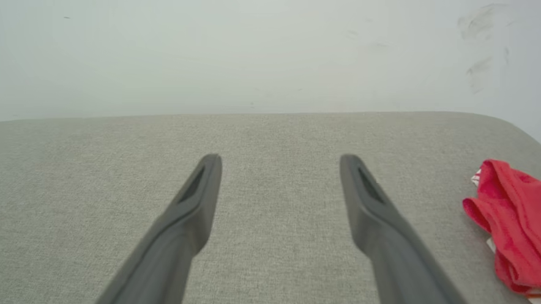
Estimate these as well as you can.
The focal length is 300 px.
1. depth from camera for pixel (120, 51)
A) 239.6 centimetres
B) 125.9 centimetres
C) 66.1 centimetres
C) 66.1 centimetres
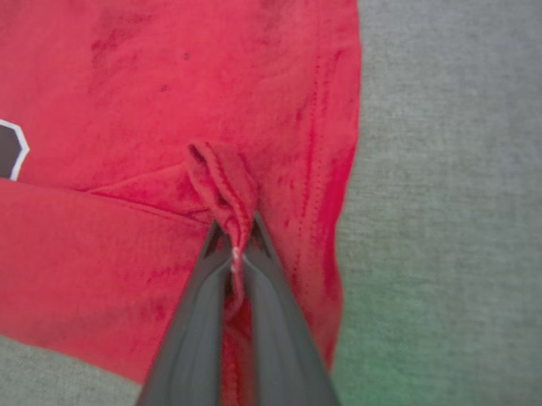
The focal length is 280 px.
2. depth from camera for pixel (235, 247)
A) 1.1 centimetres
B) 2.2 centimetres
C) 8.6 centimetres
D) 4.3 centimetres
C) 8.6 centimetres
